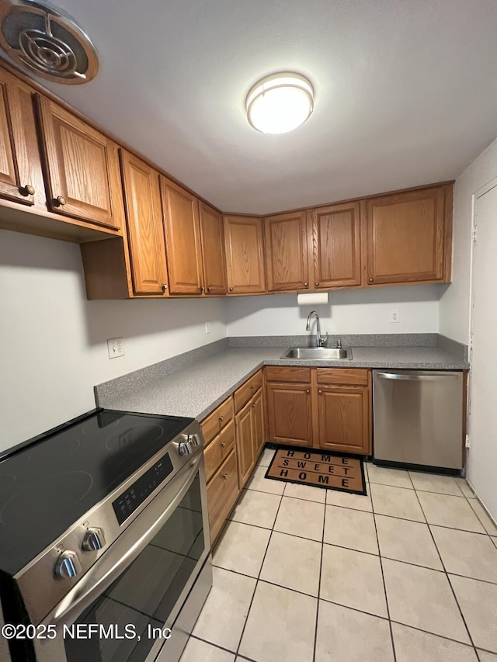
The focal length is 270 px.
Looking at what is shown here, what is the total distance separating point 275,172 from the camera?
171 cm

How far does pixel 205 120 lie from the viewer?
1188 mm

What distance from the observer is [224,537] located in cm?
160

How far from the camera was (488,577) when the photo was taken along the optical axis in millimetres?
1293

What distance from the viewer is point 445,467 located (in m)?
2.00

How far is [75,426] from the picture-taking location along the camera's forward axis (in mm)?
1289

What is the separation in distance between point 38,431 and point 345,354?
2.28 metres

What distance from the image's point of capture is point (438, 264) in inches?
83.0

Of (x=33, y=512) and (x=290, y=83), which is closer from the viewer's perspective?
(x=33, y=512)

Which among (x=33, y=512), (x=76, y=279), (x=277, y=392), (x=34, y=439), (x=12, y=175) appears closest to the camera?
(x=33, y=512)

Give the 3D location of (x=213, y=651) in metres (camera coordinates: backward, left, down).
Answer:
(-1.09, 0.14, 1.28)

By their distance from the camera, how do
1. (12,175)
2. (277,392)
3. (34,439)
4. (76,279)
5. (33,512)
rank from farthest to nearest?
(277,392) > (76,279) > (34,439) > (12,175) > (33,512)

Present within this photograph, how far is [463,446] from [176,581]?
2027 mm

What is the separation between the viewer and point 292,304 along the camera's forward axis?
9.18 ft

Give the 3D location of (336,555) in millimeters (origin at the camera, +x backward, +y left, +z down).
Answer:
(-1452, -472, 1201)

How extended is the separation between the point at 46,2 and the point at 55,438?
1439mm

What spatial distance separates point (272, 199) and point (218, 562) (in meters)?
2.42

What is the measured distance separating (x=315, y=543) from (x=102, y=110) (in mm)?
2344

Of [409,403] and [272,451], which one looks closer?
[409,403]

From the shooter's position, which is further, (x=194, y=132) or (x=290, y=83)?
(x=194, y=132)

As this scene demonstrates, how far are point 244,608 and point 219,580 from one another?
0.18 m

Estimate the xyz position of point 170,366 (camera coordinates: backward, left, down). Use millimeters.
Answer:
(-2037, 586, 268)

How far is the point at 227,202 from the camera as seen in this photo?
2186 millimetres
